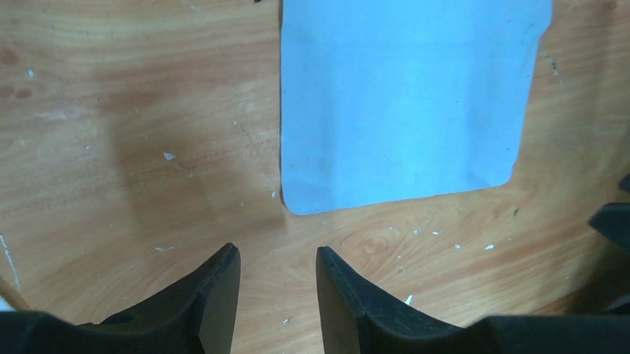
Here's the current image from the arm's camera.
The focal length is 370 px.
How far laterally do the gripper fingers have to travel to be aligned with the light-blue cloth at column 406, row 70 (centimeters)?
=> 6cm to the right
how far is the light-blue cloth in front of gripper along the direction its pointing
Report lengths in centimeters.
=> 7cm
